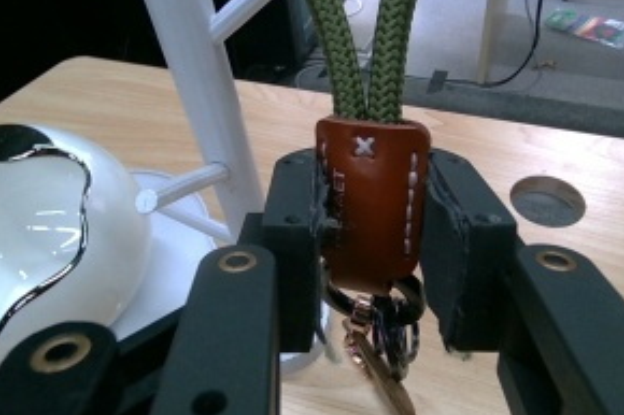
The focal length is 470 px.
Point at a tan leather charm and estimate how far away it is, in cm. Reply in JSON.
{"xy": [371, 153], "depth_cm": 8.6}
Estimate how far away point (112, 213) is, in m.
0.24
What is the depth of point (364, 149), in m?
0.09
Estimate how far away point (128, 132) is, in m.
0.44
